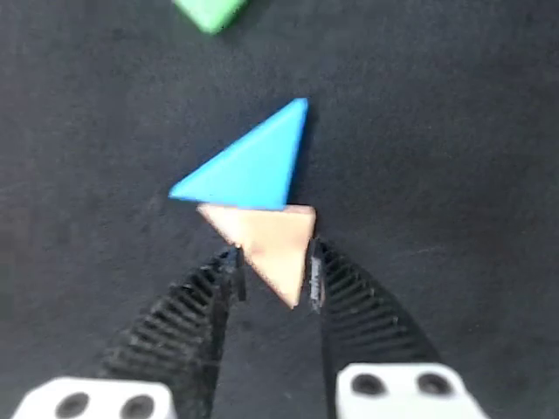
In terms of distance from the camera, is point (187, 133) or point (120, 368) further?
point (187, 133)

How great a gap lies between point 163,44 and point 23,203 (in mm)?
72

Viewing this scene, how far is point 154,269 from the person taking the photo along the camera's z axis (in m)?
0.141

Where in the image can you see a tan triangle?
(266, 240)

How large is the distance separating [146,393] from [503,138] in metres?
0.119

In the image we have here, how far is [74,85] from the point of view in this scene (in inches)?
4.60

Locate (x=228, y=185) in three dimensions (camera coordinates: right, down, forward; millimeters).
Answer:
(-14, -5, 119)

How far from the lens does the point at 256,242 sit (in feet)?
0.428

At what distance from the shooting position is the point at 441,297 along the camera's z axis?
145mm

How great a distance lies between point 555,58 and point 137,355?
0.444 feet

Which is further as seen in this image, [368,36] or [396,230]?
[396,230]

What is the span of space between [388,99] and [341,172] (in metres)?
0.026

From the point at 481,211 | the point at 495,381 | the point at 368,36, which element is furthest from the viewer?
the point at 495,381

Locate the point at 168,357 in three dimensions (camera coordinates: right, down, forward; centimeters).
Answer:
(-2.3, 3.3, 8.5)

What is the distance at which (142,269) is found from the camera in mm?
141

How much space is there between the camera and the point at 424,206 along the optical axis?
131 millimetres

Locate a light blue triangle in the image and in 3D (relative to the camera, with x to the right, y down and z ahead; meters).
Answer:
(249, 166), at (-0.007, -0.011, 0.117)

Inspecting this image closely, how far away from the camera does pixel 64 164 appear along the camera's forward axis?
12.6 centimetres

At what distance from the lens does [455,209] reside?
13.2cm
